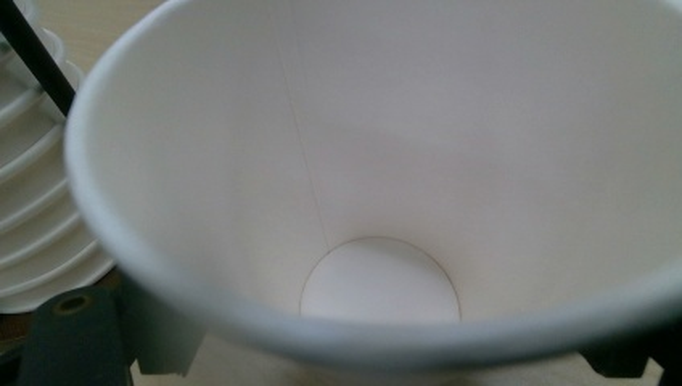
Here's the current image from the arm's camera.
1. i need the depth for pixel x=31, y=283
12.0 centimeters
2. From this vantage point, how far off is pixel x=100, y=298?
6.5 centimeters
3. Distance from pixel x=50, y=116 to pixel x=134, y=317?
7.9 centimeters
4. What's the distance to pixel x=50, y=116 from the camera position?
10.5 centimeters
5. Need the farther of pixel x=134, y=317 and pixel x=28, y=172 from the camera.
pixel x=28, y=172
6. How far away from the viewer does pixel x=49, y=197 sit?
11.1 centimeters
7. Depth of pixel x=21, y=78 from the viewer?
9.7 centimeters
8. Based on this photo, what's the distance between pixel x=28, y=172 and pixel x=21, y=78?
2.7 centimeters
